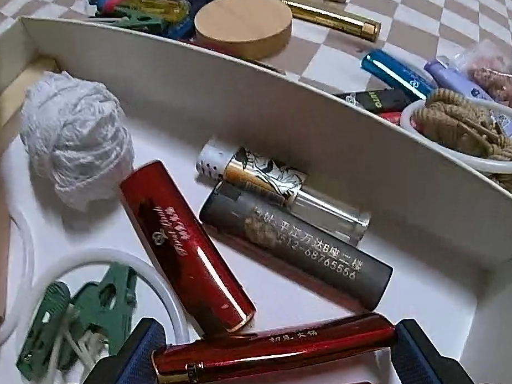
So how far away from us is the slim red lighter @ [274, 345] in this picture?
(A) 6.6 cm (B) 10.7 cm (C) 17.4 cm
(B)

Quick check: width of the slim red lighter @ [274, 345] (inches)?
0.5 in

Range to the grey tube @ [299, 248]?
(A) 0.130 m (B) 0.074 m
(A)

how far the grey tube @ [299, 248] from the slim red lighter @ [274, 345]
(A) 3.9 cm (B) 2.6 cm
(A)

